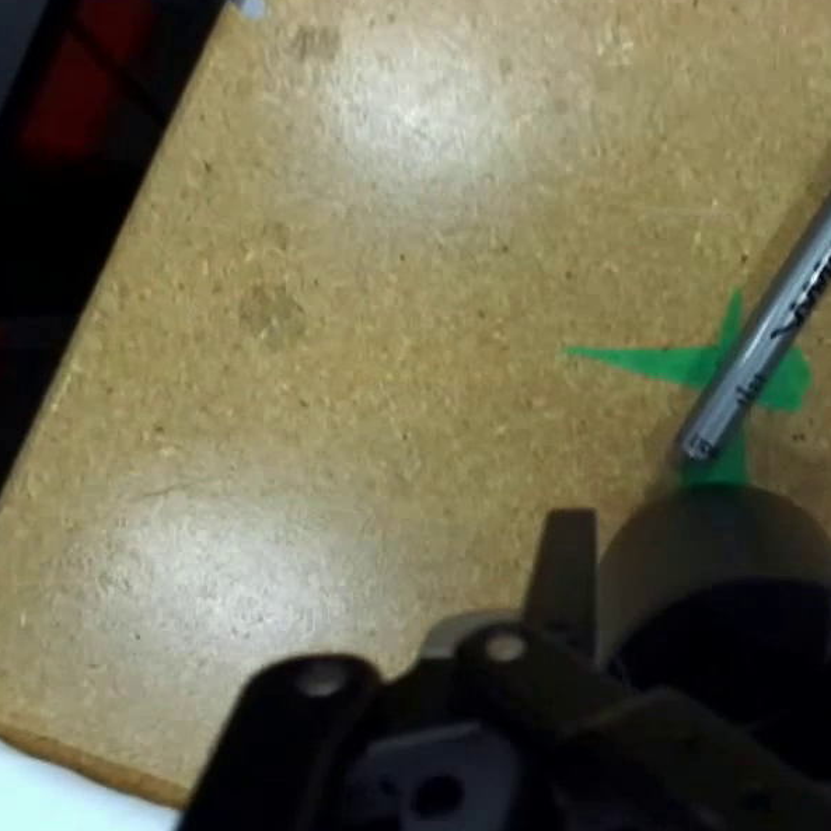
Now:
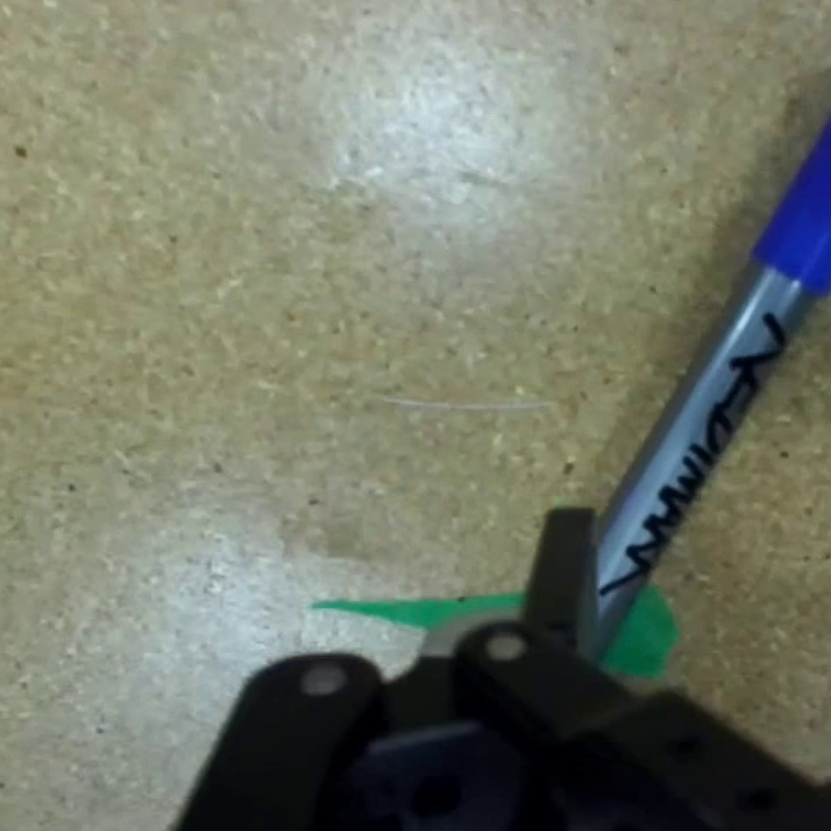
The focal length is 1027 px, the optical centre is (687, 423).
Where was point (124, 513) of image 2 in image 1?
[436, 277]
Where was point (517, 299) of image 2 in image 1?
[717, 138]
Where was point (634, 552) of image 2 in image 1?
[796, 307]
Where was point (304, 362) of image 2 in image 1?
[570, 175]
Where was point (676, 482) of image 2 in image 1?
[827, 259]
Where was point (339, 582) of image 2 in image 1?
[581, 333]
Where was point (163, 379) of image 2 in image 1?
[473, 182]
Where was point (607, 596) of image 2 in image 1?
[776, 337]
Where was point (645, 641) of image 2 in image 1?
[788, 384]
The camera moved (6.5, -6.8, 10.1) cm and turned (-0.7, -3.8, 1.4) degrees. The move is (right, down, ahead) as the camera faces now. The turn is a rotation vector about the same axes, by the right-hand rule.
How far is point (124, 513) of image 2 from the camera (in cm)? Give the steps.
Match in image 1: (436, 277)
Lens distortion: small
Corrected for the turn = (436, 277) rotated by (0.7, 3.8, -1.4) degrees = (503, 272)
Shift in x = 503 - 124 = 379 px
Pixels from centre = 503 - 687 = -184 px
Depth = (focal length * move right - pixels from centre * move ahead) / shift = (1027 * 6.5 - (-184) * 10.1) / 379 = (6675.5 - (-1858.4)) / 379 = 8533.9 / 379 = 22.5 cm
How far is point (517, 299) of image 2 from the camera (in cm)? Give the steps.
Match in image 1: (717, 138)
Lens distortion: small
Corrected for the turn = (717, 138) rotated by (0.7, 3.8, -1.4) degrees = (778, 122)
Shift in x = 778 - 517 = 261 px
Pixels from centre = 778 - 687 = 91 px
Depth = (focal length * move right - pixels from centre * move ahead) / shift = (1027 * 6.5 - 91 * 10.1) / 261 = (6675.5 - 919.1) / 261 = 5756.4 / 261 = 22.1 cm
